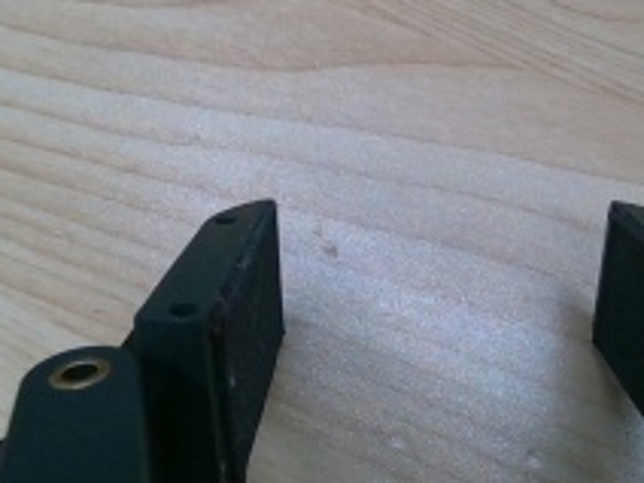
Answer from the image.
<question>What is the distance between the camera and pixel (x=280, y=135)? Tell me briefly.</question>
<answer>About 5.1 in.</answer>
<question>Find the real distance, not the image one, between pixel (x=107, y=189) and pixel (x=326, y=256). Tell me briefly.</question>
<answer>About 1.7 in, straight-line.</answer>
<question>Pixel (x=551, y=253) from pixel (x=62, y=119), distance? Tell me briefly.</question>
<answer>3.9 in or so.</answer>
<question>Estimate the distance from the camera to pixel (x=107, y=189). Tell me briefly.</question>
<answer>Maybe 5.0 in.</answer>
